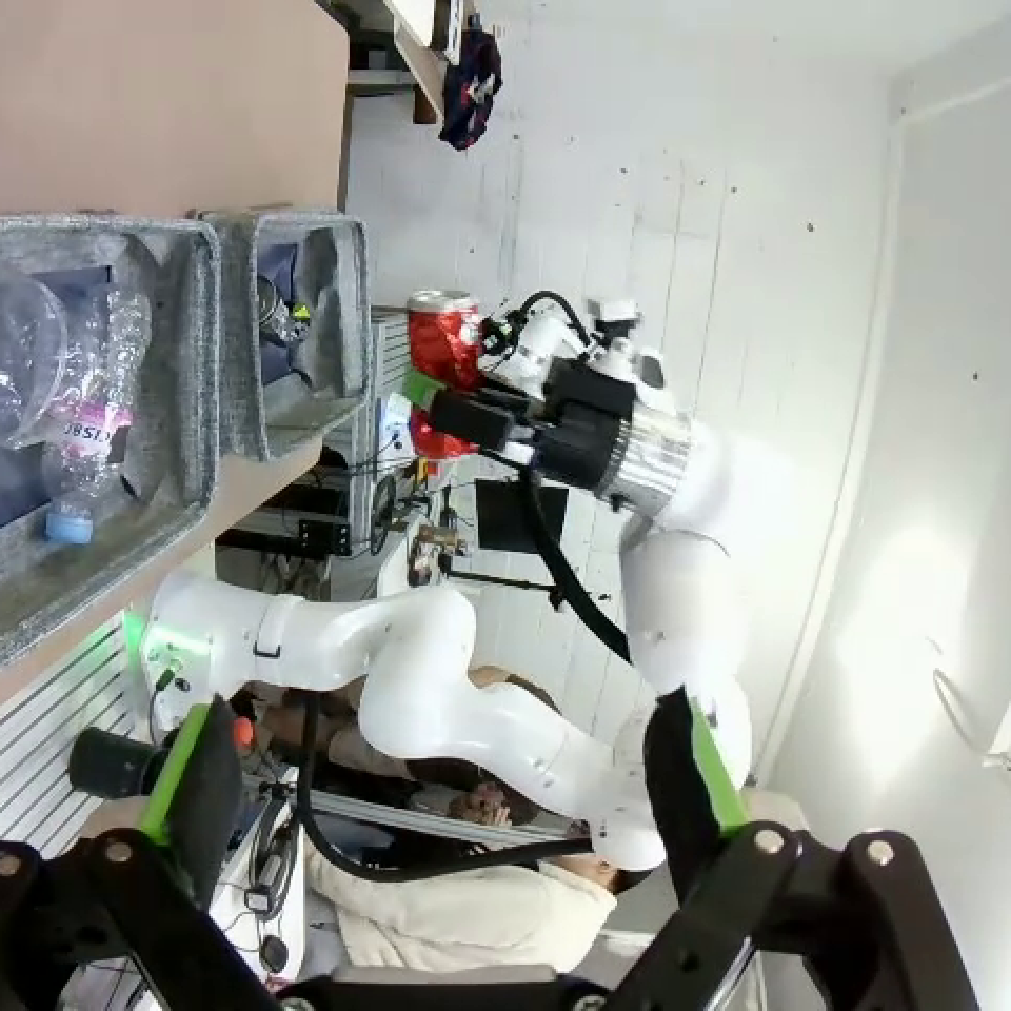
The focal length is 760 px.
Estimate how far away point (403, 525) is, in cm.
239.1
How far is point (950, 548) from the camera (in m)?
2.230
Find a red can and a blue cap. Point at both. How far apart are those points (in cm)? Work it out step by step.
Red can: at (443, 316), depth ≈ 52.6 cm
Blue cap: at (64, 527), depth ≈ 46.6 cm
Difference across the image ≈ 29.0 cm
Depth difference = 52.6 − 46.6 = 6.0 cm
Straight-line distance = √(difference across the image² + depth difference²) = √(29.0² + 6.0²) = 29.6 cm
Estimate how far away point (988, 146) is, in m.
1.901
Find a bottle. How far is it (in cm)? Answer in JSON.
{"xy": [78, 472], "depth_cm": 46.3}
